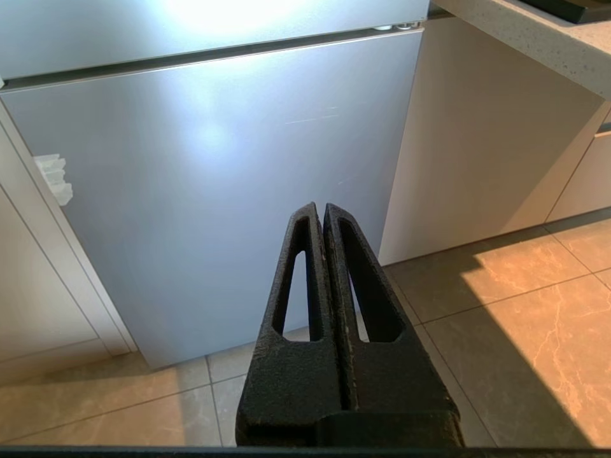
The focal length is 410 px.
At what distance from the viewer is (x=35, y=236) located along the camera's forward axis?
2.547 feet

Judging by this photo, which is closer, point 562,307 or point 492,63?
point 492,63

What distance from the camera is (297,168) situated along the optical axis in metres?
0.76

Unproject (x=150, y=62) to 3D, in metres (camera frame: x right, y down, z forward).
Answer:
(-0.216, -0.232, 0.563)

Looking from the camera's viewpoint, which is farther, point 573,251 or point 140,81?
point 573,251

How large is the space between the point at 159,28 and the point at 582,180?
1.22 m

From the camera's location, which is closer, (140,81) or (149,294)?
(140,81)

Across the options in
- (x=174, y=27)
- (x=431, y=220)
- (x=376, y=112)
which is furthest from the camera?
(x=431, y=220)

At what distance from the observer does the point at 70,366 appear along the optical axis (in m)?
1.08

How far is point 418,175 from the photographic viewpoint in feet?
3.21

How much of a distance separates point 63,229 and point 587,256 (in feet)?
4.98

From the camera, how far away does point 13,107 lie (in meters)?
0.53

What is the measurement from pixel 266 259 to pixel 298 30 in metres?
0.48

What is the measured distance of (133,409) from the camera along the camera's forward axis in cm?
101.2

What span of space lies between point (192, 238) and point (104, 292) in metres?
0.31

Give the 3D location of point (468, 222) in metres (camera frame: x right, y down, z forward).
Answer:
(0.455, -0.020, 1.184)

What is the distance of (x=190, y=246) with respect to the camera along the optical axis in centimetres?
80.8

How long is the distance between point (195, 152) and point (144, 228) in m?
0.18

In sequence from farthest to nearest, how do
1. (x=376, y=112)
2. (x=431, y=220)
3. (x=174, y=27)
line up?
(x=431, y=220) → (x=376, y=112) → (x=174, y=27)

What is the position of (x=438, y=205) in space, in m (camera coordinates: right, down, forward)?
(0.341, -0.062, 1.086)

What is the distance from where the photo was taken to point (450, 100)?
0.85 m

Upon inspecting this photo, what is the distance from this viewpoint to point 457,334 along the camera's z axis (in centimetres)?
118.1

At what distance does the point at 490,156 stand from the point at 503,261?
1.591ft
